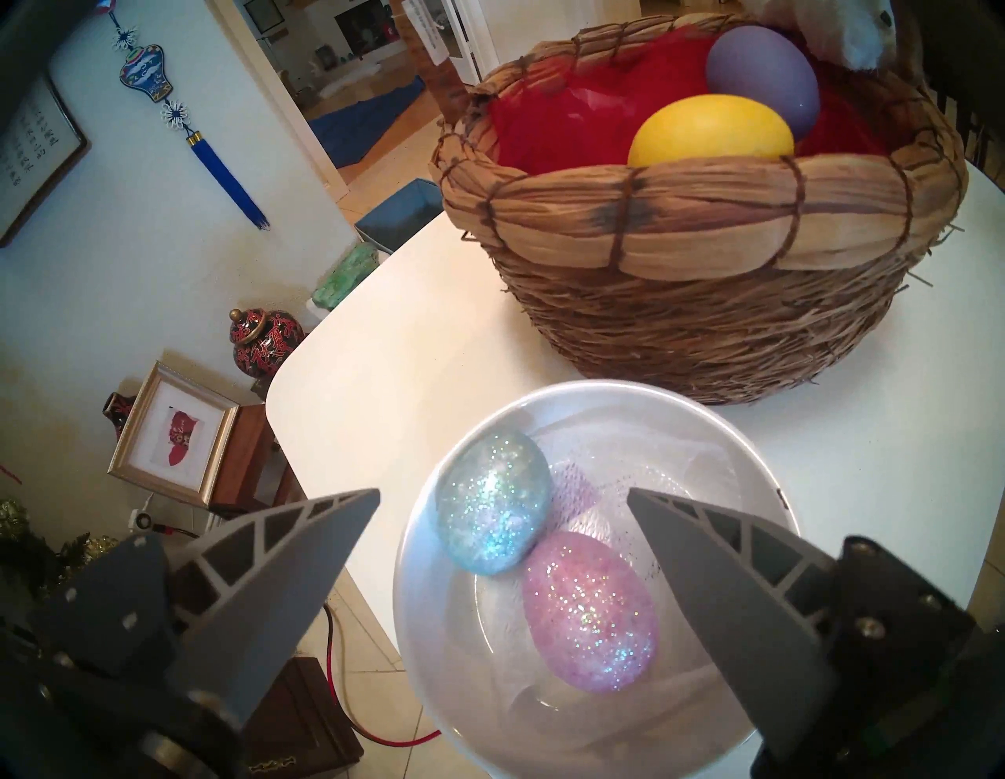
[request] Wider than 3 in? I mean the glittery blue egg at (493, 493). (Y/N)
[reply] N
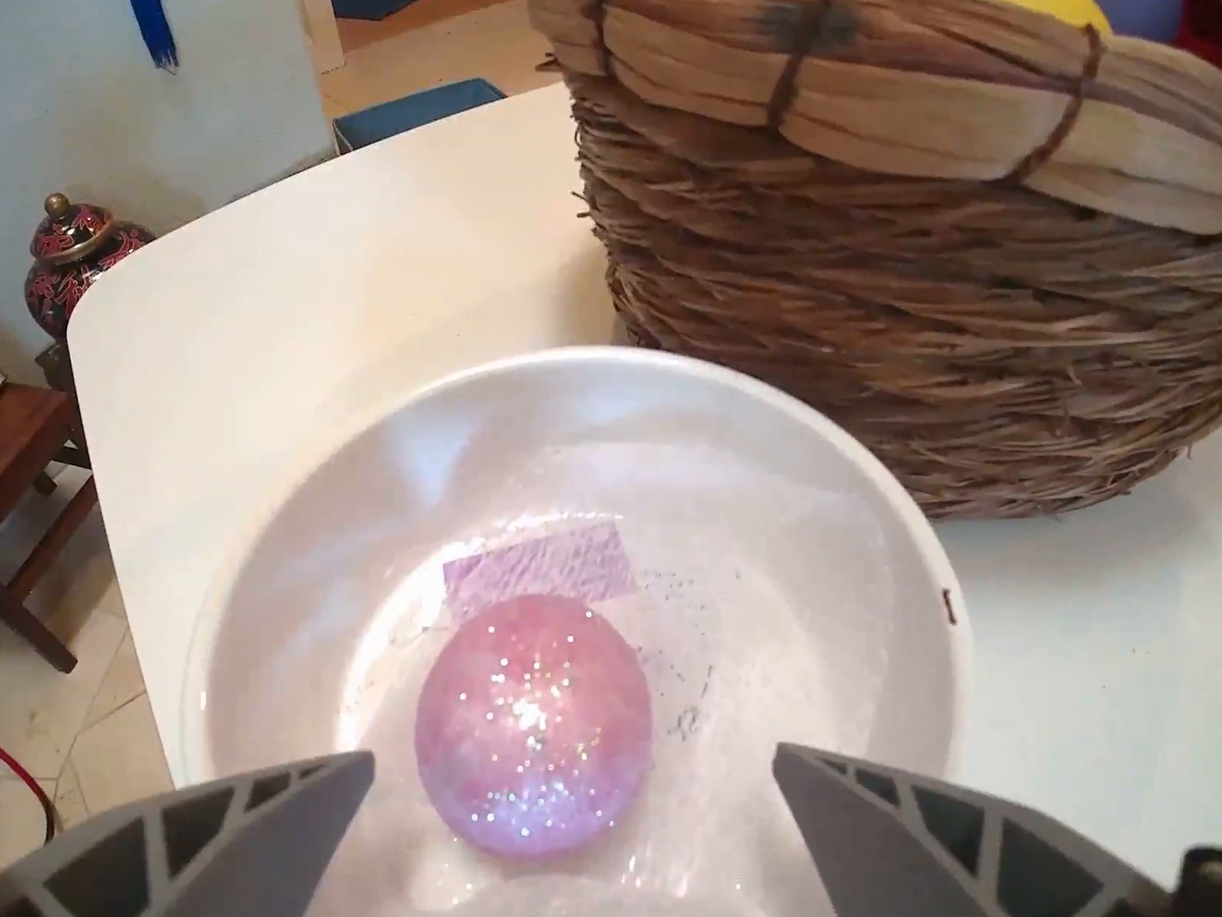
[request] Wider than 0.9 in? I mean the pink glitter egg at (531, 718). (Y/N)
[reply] Y
